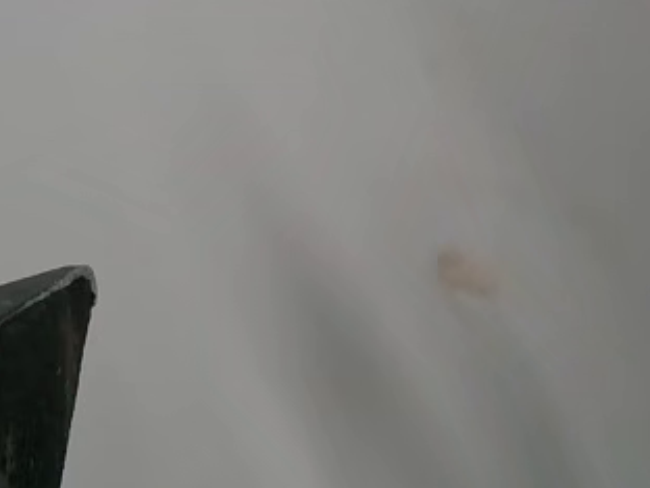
Operator: How far does the spot at pixel column 134, row 99 lie from the point of view of this shot?
A. 532 mm
B. 270 mm
C. 379 mm
D. 193 mm
Robot: D
Operator: Does the spot at pixel column 313, row 368 lie beyond 75 mm of the camera?
A. Yes
B. No
Robot: A
Operator: If I drew a straight line from the spot at pixel column 623, row 38 to the spot at pixel column 467, row 376, how long would it be?
A. 74 mm
B. 48 mm
Robot: A
Operator: Now determine: the spot at pixel column 623, row 38 or the spot at pixel column 153, row 209, which is farther from the camera?
A. the spot at pixel column 623, row 38
B. the spot at pixel column 153, row 209
Robot: B
